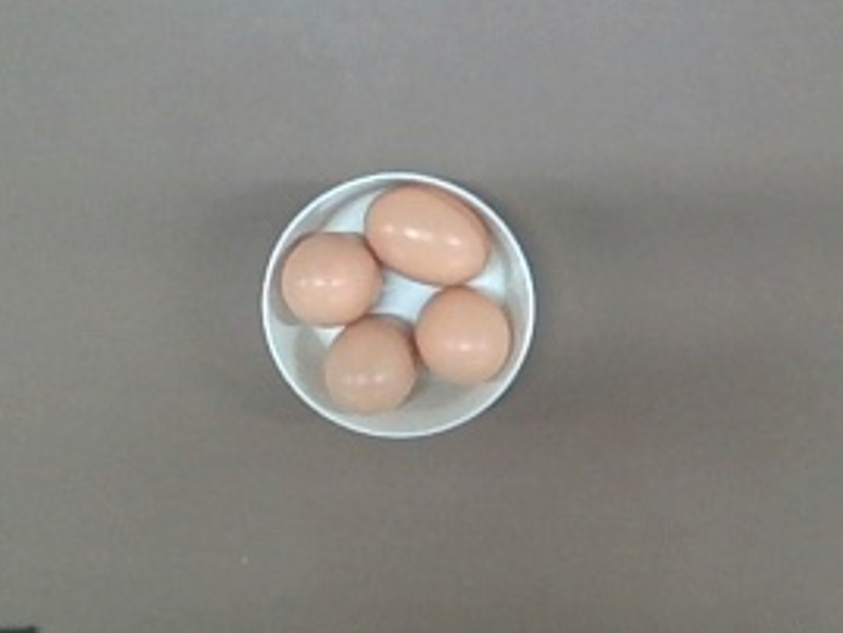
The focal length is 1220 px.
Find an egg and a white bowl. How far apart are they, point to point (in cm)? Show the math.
Egg: at (424, 233), depth ≈ 52.9 cm
White bowl: at (437, 405), depth ≈ 55.4 cm
Difference across the image ≈ 7.9 cm
Depth difference = 55.4 − 52.9 = 2.5 cm
Distance = √(difference across the image² + depth difference²) = √(7.9² + 2.5²) = 8.3 cm
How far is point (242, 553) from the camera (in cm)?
60.2
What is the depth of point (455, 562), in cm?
60.4
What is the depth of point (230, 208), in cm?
57.1
